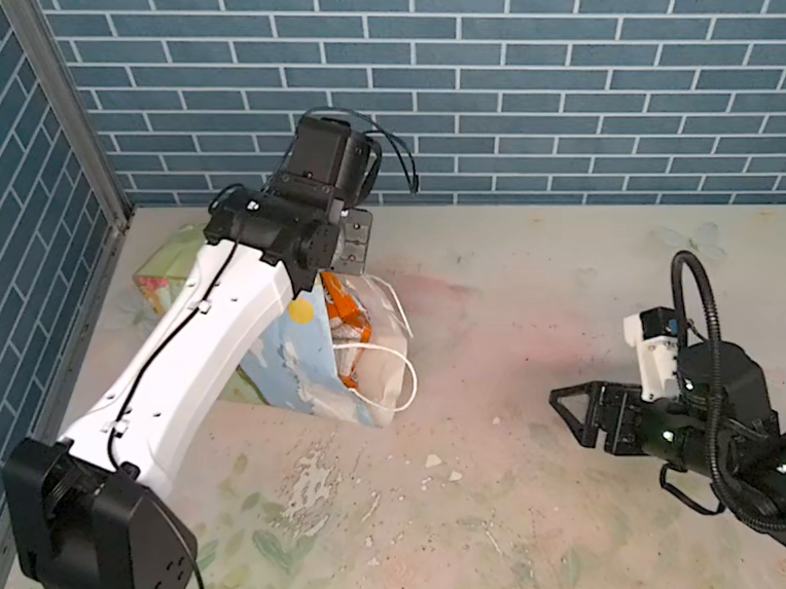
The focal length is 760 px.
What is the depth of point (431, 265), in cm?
117.0
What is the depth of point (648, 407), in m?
0.727
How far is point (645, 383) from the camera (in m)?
0.735
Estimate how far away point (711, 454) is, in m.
0.625
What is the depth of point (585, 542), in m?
0.895
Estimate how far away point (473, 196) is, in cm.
128.4
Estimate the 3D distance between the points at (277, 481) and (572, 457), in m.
0.372
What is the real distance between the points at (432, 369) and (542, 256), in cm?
27.9
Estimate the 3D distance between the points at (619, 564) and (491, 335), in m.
0.362
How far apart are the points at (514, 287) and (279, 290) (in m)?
0.636
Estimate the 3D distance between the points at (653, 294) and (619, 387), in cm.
44.7
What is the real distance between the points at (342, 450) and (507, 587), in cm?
26.5
